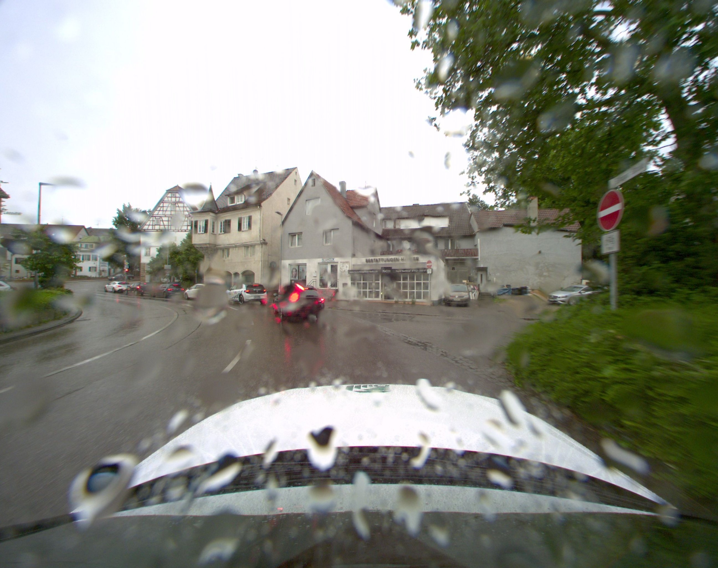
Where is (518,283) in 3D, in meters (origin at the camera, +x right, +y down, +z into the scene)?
(15.64, 0.08, 27.09)

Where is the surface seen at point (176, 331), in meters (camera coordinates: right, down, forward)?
(-6.46, 1.66, 9.23)

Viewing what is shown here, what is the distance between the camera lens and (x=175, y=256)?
44426mm

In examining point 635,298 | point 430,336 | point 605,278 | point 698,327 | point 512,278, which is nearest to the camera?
point 698,327

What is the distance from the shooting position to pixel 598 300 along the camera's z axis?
4362 millimetres

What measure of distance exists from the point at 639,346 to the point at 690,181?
309 centimetres

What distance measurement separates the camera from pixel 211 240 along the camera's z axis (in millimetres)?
29714

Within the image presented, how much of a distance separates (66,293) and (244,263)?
14902 mm

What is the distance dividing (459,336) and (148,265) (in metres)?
63.2

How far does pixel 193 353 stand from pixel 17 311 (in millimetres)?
8284

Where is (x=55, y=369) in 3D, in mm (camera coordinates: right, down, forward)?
(-5937, 1656, 5164)

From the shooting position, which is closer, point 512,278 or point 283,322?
point 283,322

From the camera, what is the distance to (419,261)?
67.3 feet

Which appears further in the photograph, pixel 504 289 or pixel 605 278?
pixel 504 289

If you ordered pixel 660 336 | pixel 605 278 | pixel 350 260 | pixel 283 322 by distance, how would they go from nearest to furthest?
pixel 660 336 < pixel 605 278 < pixel 283 322 < pixel 350 260

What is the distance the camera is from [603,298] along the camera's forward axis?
439 cm

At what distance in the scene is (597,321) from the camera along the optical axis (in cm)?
362

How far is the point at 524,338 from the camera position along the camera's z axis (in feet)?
14.7

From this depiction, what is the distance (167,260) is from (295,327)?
4065 centimetres

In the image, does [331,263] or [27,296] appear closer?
[27,296]

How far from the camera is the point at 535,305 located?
64.0 feet

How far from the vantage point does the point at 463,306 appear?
19476 millimetres

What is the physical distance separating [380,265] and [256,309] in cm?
1017
